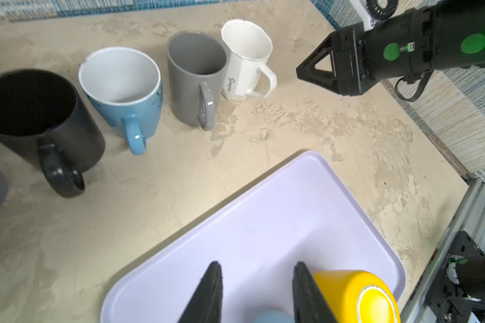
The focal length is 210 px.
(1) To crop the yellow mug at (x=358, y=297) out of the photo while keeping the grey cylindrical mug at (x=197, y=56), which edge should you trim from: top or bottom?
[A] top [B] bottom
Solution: B
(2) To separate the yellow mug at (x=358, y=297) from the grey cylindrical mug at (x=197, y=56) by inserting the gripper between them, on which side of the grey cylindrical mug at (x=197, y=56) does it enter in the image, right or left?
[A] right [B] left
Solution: A
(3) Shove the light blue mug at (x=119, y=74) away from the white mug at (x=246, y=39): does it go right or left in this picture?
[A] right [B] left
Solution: B
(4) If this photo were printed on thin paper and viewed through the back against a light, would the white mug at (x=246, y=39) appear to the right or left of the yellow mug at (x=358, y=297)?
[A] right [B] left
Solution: A
